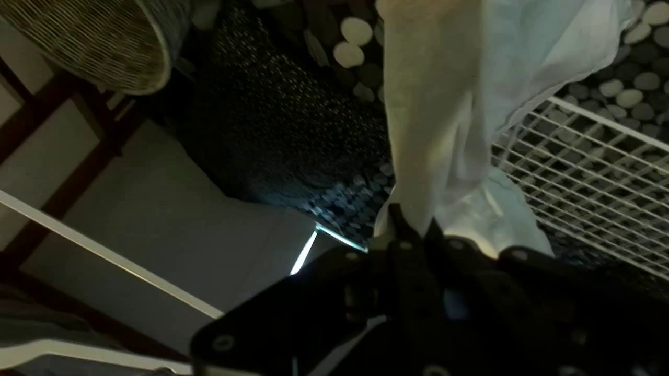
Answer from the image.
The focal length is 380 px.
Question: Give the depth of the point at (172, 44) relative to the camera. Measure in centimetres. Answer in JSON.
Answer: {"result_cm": 53.4}

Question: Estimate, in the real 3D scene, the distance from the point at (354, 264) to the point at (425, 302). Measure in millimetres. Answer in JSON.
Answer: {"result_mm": 29}

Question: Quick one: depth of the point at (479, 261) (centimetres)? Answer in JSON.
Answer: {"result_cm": 12.0}

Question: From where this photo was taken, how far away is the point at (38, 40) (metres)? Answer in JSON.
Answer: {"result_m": 0.559}

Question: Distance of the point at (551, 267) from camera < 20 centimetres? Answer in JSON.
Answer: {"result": true}

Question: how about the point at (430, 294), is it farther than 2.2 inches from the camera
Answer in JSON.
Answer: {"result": true}

